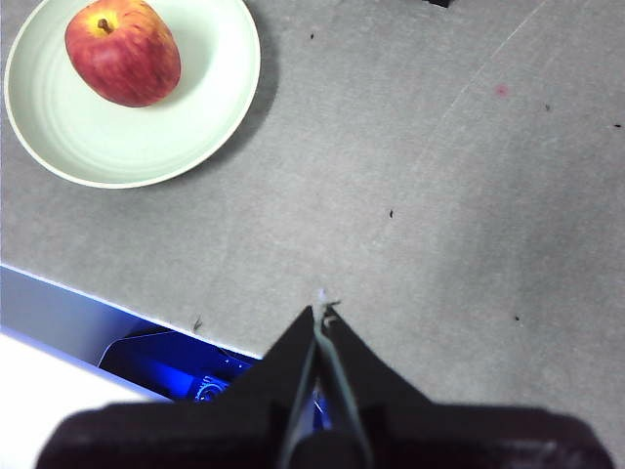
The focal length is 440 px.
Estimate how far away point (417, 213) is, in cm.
33.0
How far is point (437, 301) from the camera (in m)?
0.32
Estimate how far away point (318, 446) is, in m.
0.07
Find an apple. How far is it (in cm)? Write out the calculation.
Pixel: (122, 49)
Edge pixels: (84, 80), (164, 24)
Size in the image = √((164 - 84)² + (80 - 24)²) = 98 px
Real size ≈ 6.8 cm
Depth = focal length · real size / size in the image = 440 · 6.8 / 98 = 30.5 cm
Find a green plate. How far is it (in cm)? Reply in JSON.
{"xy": [96, 142], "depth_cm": 34.8}
